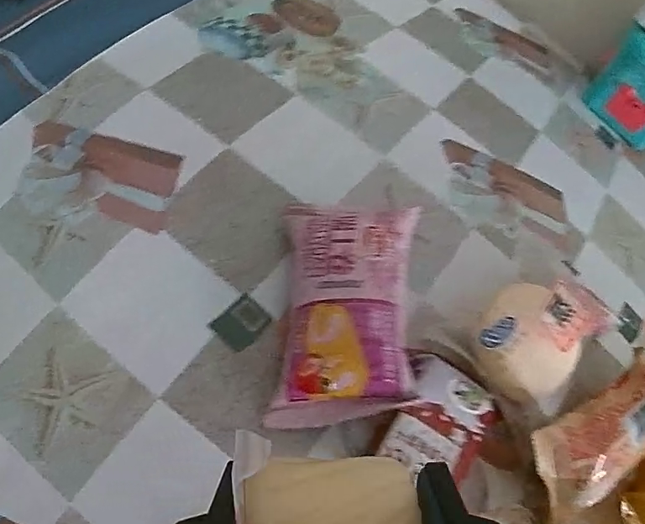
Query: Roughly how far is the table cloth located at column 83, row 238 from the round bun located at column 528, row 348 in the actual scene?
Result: 21.4 centimetres
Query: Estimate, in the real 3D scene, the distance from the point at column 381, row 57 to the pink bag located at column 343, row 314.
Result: 21.6 centimetres
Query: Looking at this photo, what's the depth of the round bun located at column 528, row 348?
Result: 21.5 centimetres
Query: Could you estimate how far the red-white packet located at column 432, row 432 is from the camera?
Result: 20.3 centimetres
